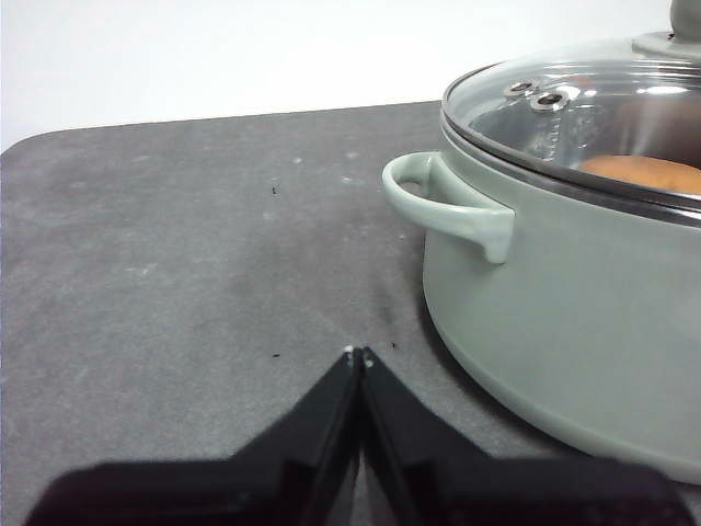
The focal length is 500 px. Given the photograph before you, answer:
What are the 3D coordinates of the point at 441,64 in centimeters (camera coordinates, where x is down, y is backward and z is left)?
(-30.2, -75.6, -12.6)

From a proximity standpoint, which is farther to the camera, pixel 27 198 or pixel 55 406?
pixel 27 198

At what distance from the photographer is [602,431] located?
0.201 metres

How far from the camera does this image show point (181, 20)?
673 millimetres

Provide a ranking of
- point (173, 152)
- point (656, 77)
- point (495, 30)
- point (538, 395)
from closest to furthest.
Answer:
point (538, 395), point (656, 77), point (173, 152), point (495, 30)

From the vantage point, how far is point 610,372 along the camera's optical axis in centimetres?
18.8

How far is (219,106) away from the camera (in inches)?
29.12

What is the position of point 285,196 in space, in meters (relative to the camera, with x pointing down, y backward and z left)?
(-0.067, -0.497, 0.074)

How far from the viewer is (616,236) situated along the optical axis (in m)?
0.166

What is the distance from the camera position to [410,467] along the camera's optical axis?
0.069 m

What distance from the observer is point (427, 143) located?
1.992ft

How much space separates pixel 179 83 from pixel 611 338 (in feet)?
2.286

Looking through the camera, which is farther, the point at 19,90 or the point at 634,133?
the point at 19,90

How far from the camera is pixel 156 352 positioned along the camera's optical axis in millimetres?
308

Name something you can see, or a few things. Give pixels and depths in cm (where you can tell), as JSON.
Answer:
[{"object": "potato", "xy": [647, 173], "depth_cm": 26.5}, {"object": "pot", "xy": [570, 307], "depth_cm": 18.8}, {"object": "lid", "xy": [592, 109]}]

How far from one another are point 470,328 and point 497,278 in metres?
0.039

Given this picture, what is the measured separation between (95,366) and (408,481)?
284mm

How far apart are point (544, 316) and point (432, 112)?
0.569 meters
